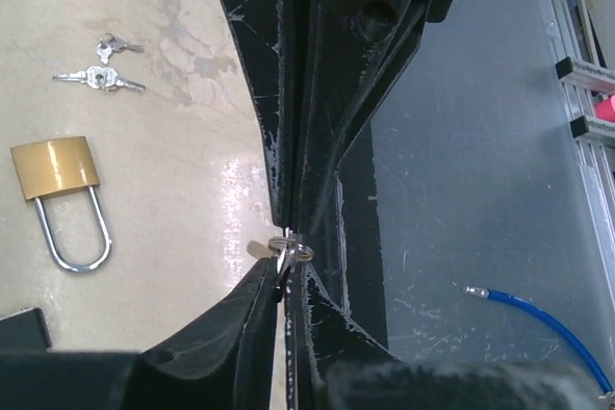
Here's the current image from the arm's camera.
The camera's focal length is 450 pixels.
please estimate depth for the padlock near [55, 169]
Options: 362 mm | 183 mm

362 mm

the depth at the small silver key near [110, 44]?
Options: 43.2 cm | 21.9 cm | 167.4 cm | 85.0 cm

43.2 cm

